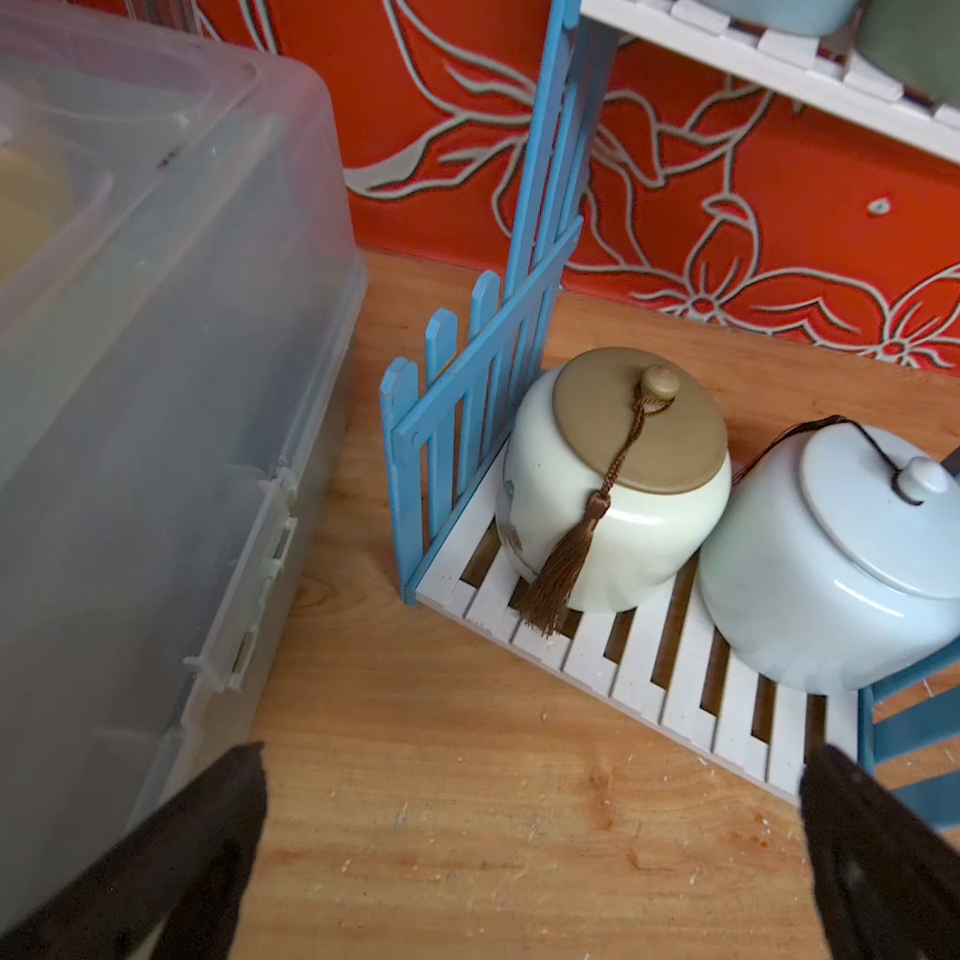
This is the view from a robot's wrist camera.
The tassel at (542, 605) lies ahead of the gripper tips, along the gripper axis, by 0.172 metres.
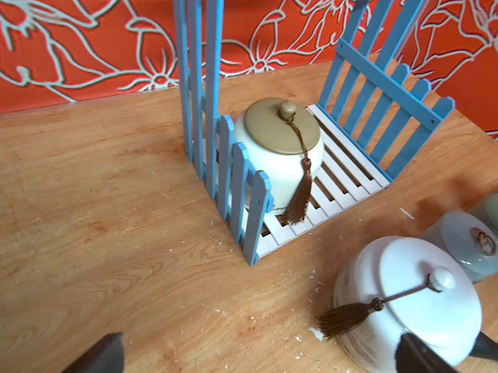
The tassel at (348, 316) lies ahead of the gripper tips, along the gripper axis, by 0.123 metres.
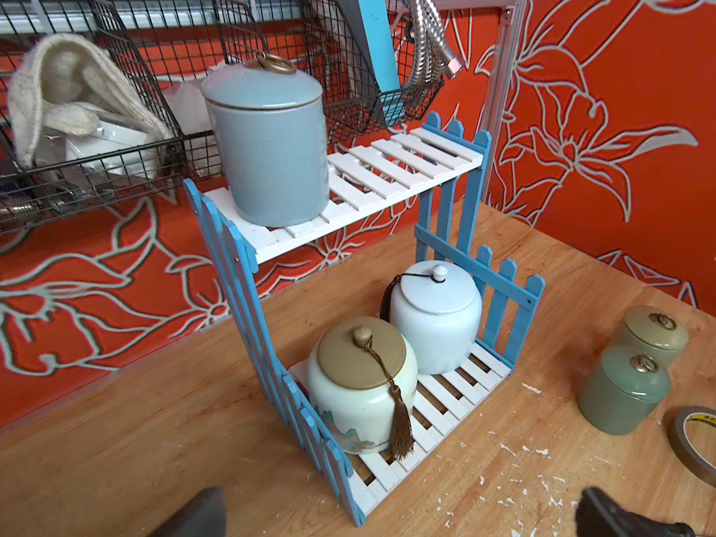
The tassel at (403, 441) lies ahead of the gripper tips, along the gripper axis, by 0.223 metres.
